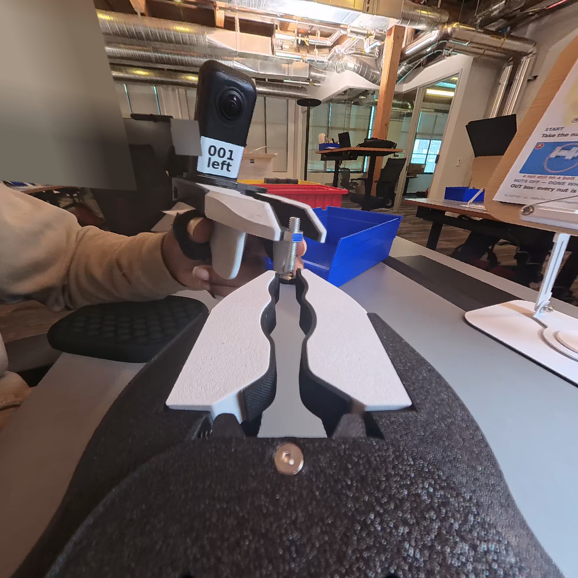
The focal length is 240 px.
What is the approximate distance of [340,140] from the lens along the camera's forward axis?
137.29 inches

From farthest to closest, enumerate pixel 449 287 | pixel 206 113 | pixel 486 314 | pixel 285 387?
pixel 449 287
pixel 486 314
pixel 285 387
pixel 206 113

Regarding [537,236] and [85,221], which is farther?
[85,221]

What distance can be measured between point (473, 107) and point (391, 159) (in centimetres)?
208.1

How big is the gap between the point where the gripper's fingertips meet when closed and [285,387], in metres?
0.150

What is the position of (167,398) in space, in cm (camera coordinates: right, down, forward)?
(-3.3, 2.9, 6.5)

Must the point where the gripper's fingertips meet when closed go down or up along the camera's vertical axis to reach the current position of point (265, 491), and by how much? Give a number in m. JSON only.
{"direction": "down", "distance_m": 0.046}

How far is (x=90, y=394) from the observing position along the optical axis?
0.234 m

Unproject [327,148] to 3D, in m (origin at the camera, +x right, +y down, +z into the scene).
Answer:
(0.593, -2.138, 3.691)

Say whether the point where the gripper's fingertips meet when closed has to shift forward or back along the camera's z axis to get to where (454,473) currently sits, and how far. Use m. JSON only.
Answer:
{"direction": "back", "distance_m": 0.093}

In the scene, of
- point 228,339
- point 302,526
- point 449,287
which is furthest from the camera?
point 449,287

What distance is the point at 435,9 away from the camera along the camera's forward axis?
3062mm

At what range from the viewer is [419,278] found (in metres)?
0.495

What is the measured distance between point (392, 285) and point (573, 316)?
0.266m

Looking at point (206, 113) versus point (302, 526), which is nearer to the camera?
point (302, 526)

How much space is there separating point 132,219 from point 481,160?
2.230 m

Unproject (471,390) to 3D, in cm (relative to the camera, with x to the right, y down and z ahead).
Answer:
(18.6, 10.4, 24.8)

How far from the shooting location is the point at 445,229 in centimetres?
425.7

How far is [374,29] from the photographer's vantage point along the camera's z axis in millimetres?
3251

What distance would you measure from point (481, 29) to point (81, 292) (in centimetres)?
514.6

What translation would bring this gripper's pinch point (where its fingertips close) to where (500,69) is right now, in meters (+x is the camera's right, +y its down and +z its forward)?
(3.447, -3.575, 3.808)

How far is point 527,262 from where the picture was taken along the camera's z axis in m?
1.402

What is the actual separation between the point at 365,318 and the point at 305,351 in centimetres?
2.9

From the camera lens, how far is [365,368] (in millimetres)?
73

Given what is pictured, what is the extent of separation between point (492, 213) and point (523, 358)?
195 mm

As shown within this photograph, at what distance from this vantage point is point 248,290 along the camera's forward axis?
0.109 metres

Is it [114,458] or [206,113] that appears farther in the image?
[206,113]
